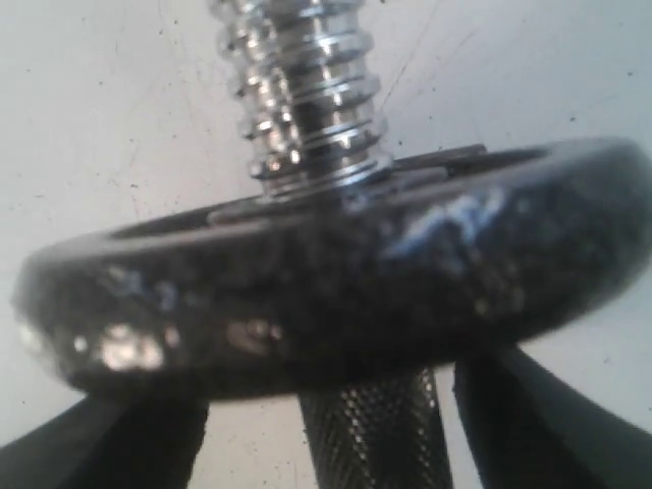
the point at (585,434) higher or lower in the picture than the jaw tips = lower
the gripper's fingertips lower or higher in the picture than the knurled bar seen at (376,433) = higher
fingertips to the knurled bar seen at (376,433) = 34 millimeters
